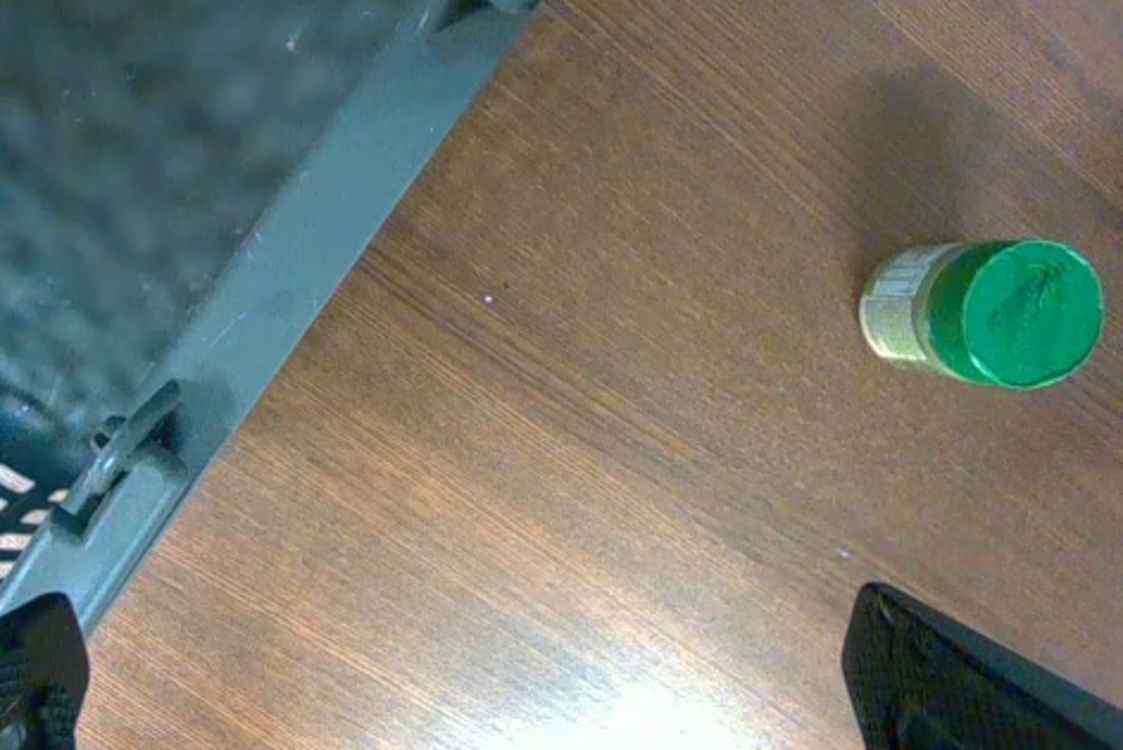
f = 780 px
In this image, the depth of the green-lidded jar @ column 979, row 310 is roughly 13.3 inches.
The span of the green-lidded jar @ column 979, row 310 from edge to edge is 2.5 inches.
